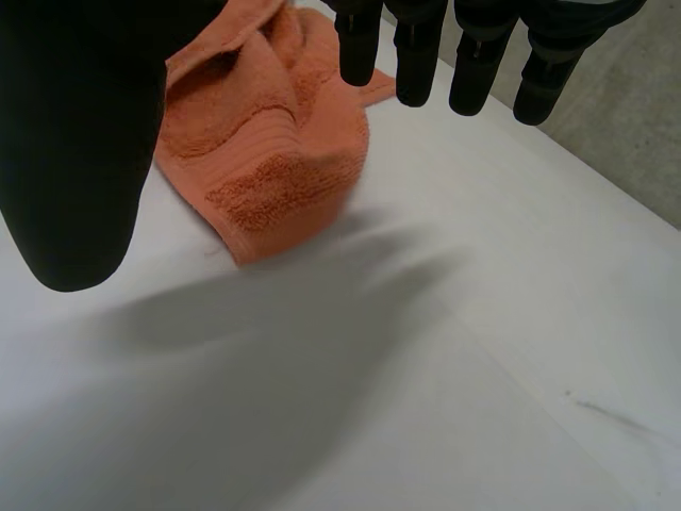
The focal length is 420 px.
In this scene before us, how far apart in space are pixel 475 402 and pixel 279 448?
0.279 ft

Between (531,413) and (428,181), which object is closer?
(531,413)

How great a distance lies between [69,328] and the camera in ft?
0.45

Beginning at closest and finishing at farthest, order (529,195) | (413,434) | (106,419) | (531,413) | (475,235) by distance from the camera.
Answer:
1. (106,419)
2. (413,434)
3. (531,413)
4. (475,235)
5. (529,195)

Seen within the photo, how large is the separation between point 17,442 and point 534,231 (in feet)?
1.09

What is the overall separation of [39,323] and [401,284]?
0.15m

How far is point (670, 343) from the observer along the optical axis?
288 millimetres

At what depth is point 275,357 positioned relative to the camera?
15.8 centimetres

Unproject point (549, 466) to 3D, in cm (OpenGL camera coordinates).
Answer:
(8.5, -8.6, -16.6)

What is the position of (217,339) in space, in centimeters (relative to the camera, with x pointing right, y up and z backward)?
(-4.4, -3.2, -15.5)

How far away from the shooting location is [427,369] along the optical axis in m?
0.18

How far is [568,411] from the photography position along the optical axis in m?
0.19

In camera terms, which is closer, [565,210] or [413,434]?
[413,434]

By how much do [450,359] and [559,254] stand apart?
0.18m

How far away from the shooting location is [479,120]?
51.6 cm

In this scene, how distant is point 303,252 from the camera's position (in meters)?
0.20

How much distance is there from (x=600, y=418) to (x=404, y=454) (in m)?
0.12

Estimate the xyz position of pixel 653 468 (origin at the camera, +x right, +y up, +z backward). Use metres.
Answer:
(0.144, -0.099, -0.189)

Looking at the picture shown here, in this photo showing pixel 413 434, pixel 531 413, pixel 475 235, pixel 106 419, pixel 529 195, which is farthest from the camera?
pixel 529 195

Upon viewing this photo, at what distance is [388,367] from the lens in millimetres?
171

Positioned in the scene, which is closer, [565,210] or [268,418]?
[268,418]

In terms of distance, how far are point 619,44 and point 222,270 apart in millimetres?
658

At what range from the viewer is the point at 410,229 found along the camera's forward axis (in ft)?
0.83
